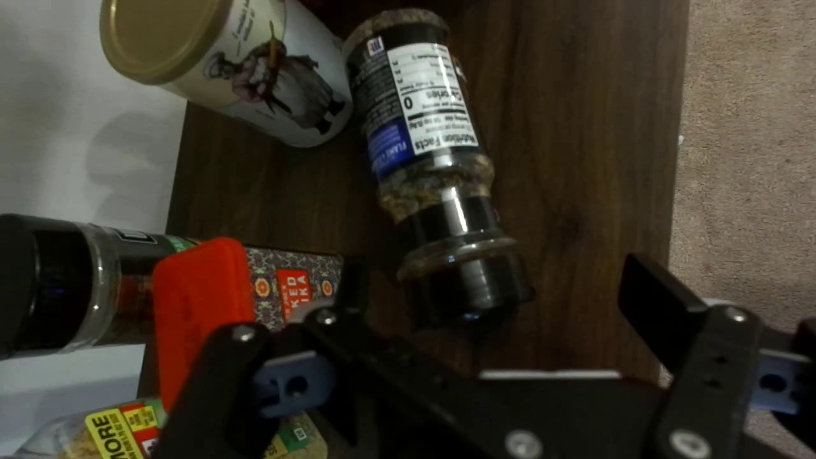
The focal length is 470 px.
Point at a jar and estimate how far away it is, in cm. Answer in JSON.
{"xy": [460, 275], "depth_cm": 17.4}
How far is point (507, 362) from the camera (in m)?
0.209
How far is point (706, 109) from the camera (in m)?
1.158
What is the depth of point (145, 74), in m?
0.179
